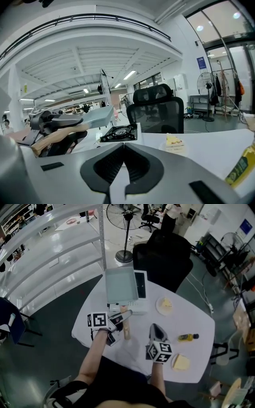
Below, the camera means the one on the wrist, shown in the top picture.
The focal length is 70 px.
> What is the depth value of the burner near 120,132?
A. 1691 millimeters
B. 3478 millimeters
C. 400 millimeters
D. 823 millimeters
C
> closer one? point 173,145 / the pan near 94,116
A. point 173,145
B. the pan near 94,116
A
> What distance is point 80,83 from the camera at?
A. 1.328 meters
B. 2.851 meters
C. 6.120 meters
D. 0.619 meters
A
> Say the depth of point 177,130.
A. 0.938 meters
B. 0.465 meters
B
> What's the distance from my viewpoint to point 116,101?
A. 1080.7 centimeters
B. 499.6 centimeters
B
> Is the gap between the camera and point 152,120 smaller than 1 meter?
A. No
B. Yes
B
